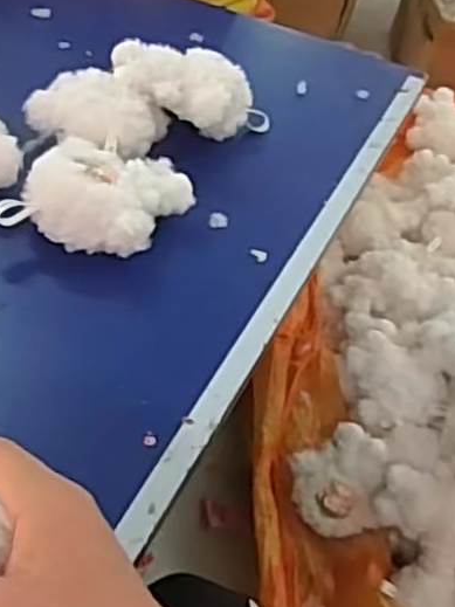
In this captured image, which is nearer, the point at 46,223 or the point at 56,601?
the point at 56,601

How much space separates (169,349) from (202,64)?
27.7cm

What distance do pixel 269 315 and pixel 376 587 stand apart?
0.454 m

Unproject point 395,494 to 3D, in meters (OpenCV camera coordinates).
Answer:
(0.182, 0.210, 0.957)

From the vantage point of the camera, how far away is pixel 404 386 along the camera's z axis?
1.034 m

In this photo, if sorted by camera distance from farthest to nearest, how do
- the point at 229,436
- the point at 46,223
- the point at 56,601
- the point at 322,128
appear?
the point at 229,436 > the point at 322,128 > the point at 46,223 > the point at 56,601

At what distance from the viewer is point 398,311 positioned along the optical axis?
1140mm

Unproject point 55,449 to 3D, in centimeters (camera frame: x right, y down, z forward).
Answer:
(-11.3, 9.6, 52.7)

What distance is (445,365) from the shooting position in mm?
1020

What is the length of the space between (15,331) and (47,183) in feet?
0.388

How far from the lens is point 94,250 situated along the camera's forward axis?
0.633 meters

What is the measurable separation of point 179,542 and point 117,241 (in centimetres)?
58.2

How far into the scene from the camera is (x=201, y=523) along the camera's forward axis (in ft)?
3.540

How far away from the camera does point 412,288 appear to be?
1.144 metres

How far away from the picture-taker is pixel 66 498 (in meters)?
0.350

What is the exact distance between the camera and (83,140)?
2.173 feet

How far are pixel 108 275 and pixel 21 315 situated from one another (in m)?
0.077

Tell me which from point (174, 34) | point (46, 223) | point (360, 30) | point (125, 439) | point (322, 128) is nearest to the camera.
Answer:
point (125, 439)

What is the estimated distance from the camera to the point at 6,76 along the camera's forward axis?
2.562ft

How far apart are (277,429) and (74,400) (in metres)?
0.529

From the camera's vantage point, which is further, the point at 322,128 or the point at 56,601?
the point at 322,128

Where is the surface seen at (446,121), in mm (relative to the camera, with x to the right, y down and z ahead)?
(358, -305, 1382)

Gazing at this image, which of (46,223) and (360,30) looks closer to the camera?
(46,223)
